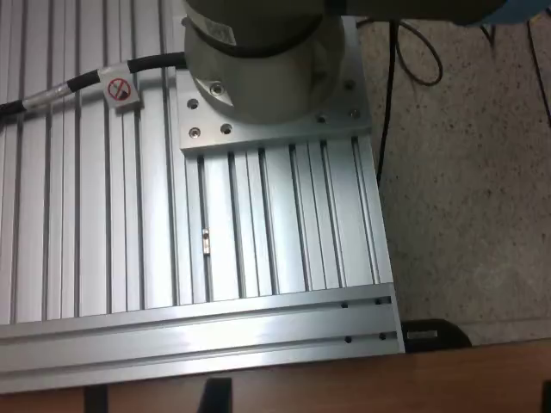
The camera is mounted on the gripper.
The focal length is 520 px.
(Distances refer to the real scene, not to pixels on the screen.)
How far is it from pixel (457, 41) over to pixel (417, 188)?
About 0.41 m.
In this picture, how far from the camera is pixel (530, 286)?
About 1.21 m.
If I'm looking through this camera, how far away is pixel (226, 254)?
About 0.48 m.
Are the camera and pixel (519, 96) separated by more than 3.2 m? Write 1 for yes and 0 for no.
0
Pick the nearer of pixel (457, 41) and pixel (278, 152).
Pixel (278, 152).
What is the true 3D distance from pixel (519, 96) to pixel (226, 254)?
About 1.11 m.
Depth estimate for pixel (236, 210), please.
About 0.50 m.
